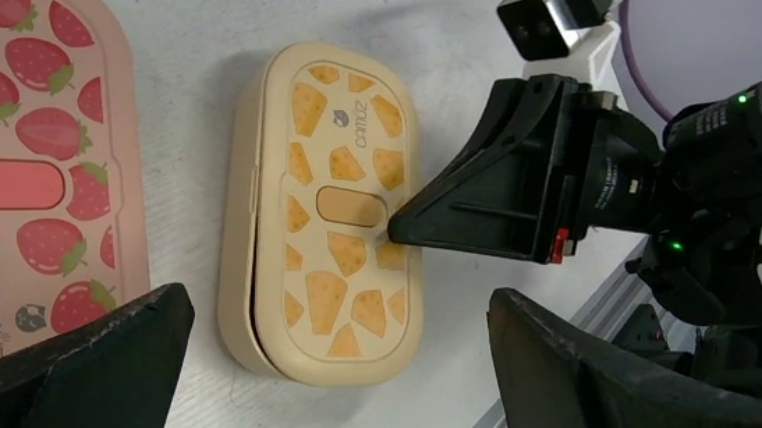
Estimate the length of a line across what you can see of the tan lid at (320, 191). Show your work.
Physical span ≈ 18.5 cm
Edges: (320, 43), (320, 385)
Span in pixels = 385 - 43 = 342 px
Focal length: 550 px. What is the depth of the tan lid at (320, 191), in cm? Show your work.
Depth = focal length * physical span / span in pixels = 550 * 18.5 / 342 = 29.8 cm
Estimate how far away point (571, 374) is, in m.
0.09
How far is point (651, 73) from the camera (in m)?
0.64
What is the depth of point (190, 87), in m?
0.31
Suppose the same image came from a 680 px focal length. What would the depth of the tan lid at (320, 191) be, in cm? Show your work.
Depth = focal length * physical span / span in pixels = 680 * 18.5 / 342 = 36.8 cm
